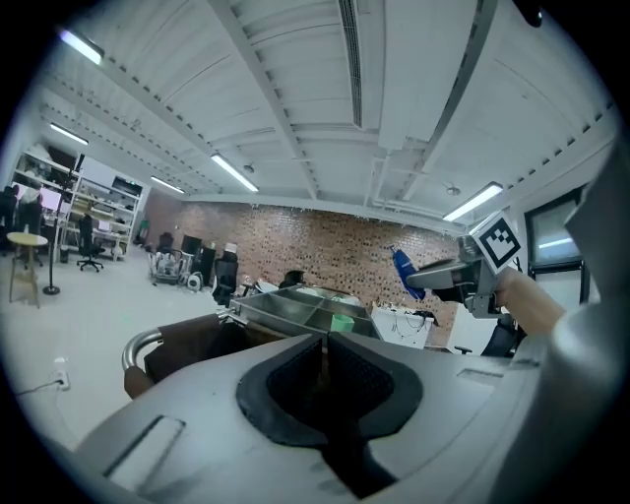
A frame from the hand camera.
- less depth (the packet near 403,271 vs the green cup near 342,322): the packet
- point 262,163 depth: 2.39 m
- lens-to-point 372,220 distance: 2.81 m
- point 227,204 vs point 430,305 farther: point 227,204
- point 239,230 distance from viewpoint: 3.34 m
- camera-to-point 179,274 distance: 2.67 m
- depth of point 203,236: 3.55 m
